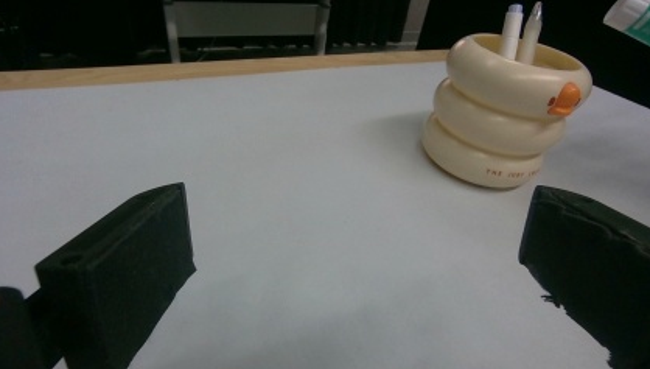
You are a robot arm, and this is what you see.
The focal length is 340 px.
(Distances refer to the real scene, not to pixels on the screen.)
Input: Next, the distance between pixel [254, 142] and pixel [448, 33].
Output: 1.36 meters
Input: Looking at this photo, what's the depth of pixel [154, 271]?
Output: 0.07 meters
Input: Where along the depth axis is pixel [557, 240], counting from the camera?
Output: 0.08 meters
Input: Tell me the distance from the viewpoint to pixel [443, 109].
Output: 0.27 meters
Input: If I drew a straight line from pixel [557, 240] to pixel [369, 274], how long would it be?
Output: 0.13 meters
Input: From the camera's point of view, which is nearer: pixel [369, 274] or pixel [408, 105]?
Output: pixel [369, 274]
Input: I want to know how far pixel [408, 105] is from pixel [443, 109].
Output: 0.12 meters
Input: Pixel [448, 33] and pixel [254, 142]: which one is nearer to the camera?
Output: pixel [254, 142]
